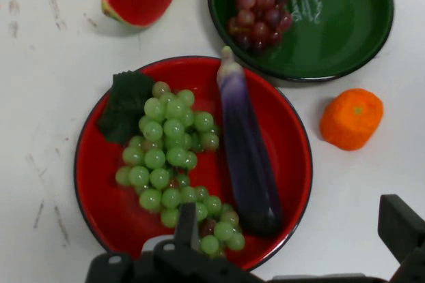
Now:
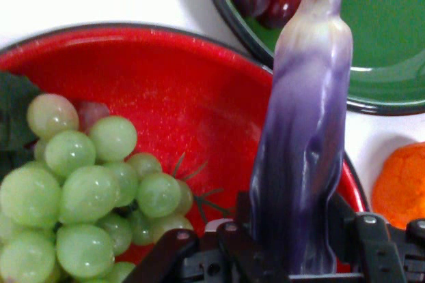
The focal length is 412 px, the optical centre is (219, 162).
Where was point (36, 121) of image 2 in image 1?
[154, 92]
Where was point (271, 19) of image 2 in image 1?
[254, 50]
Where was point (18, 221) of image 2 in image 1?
[153, 118]
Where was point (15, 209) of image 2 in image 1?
[152, 112]
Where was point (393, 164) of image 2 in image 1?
[325, 109]
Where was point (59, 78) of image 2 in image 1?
[160, 81]
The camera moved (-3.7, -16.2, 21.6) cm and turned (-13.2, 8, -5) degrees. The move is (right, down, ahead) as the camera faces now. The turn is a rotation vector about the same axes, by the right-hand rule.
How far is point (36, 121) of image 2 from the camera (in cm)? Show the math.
In image 1: (154, 92)
Lens distortion: small
With the camera's turn undone = (154, 92) rotated by (13.2, -8, 5) degrees = (98, -25)
Shift in y = -25 - 121 = -146 px
Pixels from centre = -25 - 162 = -187 px
Depth = (focal length · move down - pixels from centre · move ahead) / shift = (412 · (-16.2) - (-187) · 21.6) / (-146) = (-6674.4 - (-4039.2)) / (-146) = -2635.2 / (-146) = 18.0 cm
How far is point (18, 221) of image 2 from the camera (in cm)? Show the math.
In image 1: (153, 118)
Lens distortion: small
With the camera's turn undone = (153, 118) rotated by (13.2, -8, 5) degrees = (95, 6)
Shift in y = 6 - 221 = -215 px
Pixels from centre = 6 - 162 = -156 px
Depth = (focal length · move down - pixels from centre · move ahead) / shift = (412 · (-16.2) - (-156) · 21.6) / (-215) = (-6674.4 - (-3369.6)) / (-215) = -3304.8 / (-215) = 15.4 cm
